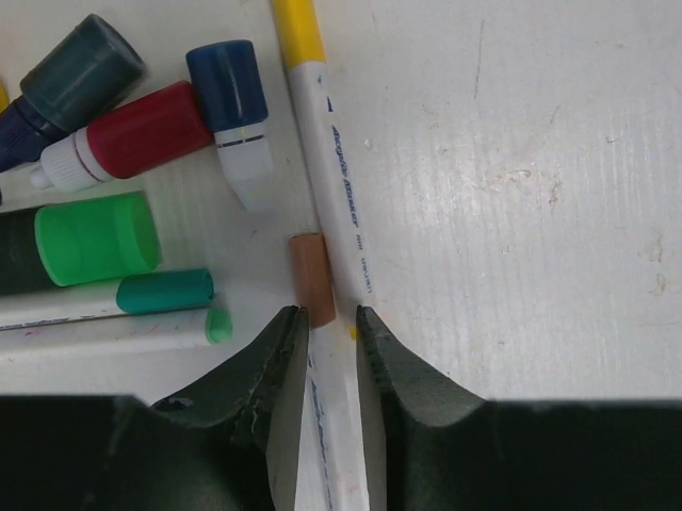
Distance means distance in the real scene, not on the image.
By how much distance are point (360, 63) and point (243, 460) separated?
0.13 meters

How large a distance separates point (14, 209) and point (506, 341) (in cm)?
17.9

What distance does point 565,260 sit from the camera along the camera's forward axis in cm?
16.2

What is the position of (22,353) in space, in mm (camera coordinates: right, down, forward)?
(-109, 34, 156)

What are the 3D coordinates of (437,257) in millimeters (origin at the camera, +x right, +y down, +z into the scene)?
(33, 1, 162)

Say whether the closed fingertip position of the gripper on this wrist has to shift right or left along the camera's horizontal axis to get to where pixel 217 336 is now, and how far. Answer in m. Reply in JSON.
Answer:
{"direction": "left", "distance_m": 0.039}

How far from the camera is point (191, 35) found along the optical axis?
147 millimetres

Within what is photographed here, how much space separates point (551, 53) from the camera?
150mm

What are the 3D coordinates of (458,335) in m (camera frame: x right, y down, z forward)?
(0.042, 0.029, 0.167)

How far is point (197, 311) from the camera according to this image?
159 millimetres

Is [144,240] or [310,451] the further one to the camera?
[310,451]

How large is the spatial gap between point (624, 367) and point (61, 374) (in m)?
0.21

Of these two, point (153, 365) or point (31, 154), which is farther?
point (153, 365)

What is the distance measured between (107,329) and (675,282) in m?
0.20

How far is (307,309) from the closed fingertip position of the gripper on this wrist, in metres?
0.01

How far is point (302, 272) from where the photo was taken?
155mm

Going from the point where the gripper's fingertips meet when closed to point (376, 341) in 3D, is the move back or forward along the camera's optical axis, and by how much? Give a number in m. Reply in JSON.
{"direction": "back", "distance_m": 0.041}

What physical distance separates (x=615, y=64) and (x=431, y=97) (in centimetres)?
6.1

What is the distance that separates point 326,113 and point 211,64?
0.122 ft

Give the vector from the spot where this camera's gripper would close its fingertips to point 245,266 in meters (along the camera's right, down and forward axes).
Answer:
(-0.030, -0.016, 0.012)

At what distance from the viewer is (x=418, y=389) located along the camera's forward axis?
80mm

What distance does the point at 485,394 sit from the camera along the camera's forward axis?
0.561 ft

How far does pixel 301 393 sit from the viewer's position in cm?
13.3

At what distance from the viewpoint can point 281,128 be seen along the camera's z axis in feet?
0.50
